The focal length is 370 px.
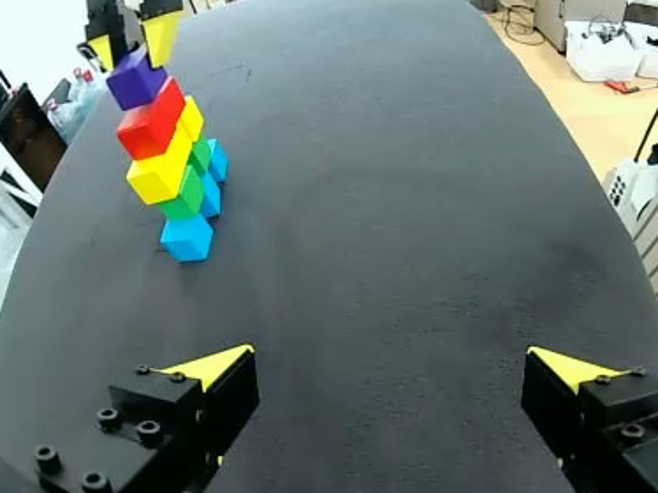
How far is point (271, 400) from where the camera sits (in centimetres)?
22.5

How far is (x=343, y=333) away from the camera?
23.9 centimetres

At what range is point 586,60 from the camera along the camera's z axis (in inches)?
51.71

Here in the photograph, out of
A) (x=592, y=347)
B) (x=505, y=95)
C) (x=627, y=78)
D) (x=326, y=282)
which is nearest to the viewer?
(x=592, y=347)

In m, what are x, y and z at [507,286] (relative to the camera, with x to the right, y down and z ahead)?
(0.118, 0.028, 0.227)

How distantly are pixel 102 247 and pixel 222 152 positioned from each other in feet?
0.548

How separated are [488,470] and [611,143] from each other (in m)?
1.583

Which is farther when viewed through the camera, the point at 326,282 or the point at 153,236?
the point at 153,236

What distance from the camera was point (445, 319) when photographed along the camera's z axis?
0.746ft

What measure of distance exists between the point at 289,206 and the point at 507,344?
201 mm

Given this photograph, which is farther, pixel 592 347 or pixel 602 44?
pixel 602 44

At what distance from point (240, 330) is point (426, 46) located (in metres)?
0.396

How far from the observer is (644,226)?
485 millimetres

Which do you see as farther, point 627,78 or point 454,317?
point 627,78

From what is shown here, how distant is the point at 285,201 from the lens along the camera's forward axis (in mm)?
315

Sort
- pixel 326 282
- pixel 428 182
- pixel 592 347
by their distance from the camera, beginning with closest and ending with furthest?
1. pixel 592 347
2. pixel 326 282
3. pixel 428 182

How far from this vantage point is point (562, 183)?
0.259 meters

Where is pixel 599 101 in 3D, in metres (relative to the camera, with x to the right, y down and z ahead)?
(1.269, -0.686, 1.321)

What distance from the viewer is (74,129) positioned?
5.560 feet

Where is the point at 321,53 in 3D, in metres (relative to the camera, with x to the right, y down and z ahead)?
(-0.018, -0.258, 0.453)

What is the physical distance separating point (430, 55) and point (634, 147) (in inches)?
54.78

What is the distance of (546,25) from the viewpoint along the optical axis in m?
1.572

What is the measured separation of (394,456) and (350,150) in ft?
0.838
